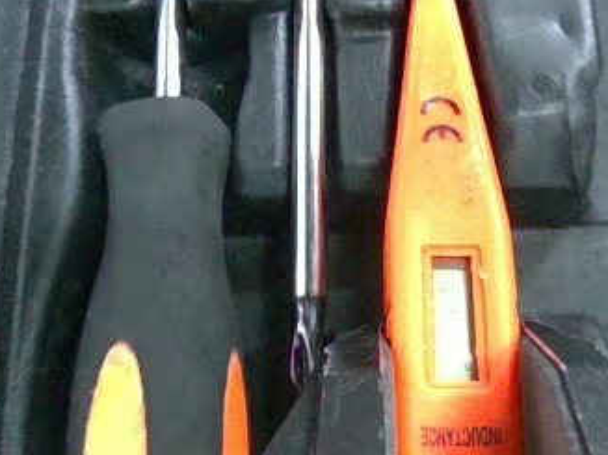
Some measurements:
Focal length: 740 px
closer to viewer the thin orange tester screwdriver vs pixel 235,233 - the thin orange tester screwdriver
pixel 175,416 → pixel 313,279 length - 28 mm
